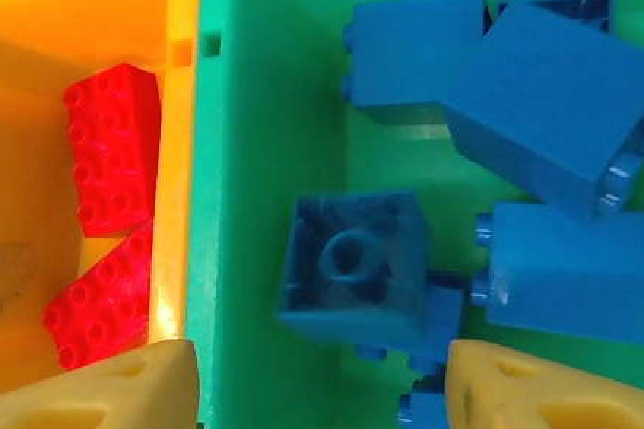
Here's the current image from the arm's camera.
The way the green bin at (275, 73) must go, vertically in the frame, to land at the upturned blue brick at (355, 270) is down.
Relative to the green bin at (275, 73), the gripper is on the right.
